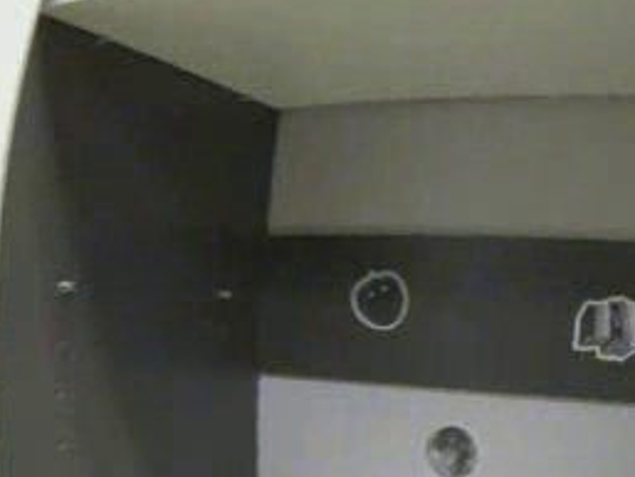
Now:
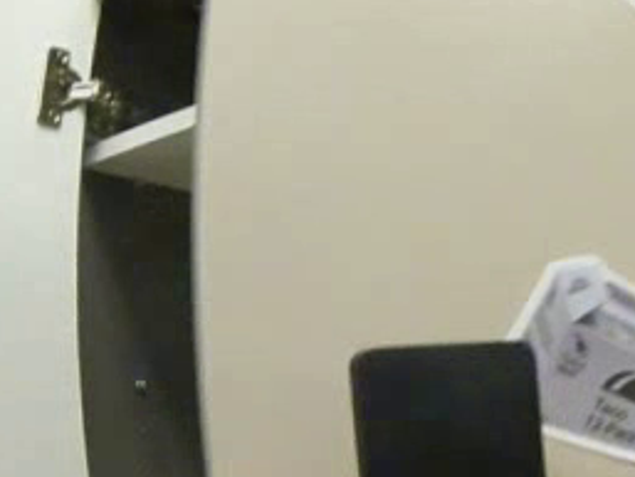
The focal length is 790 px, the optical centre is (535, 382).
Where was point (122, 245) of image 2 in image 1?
[64, 111]
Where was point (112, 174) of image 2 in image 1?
[72, 23]
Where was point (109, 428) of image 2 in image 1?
[22, 341]
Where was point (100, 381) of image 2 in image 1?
[17, 281]
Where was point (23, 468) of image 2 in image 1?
out of view
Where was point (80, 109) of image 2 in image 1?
out of view
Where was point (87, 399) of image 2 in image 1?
out of view
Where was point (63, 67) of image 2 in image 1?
out of view
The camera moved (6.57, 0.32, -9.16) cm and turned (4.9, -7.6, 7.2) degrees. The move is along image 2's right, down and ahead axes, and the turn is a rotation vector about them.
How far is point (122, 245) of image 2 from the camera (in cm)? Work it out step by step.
In image 1: (64, 111)
Lens distortion: too large to triangulate
Depth by eye ≈ 49.5 cm
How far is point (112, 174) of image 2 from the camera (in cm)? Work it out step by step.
In image 1: (72, 23)
Lens distortion: too large to triangulate
Depth by eye ≈ 48.4 cm
